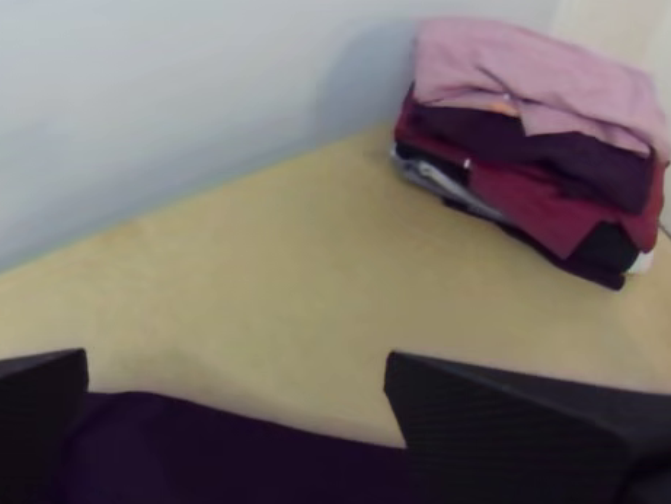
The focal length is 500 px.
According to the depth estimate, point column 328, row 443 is 15.0 inches from the camera.
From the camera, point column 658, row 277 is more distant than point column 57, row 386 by 18.6 inches.
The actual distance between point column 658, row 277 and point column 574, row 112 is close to 10.6 inches.
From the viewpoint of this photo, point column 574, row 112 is 17.7 inches away.
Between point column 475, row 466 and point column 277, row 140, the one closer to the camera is point column 475, row 466.
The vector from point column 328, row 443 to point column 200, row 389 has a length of 4.5 inches.
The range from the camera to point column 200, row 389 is 15.6 inches.
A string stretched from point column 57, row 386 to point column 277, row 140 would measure 22.6 inches.
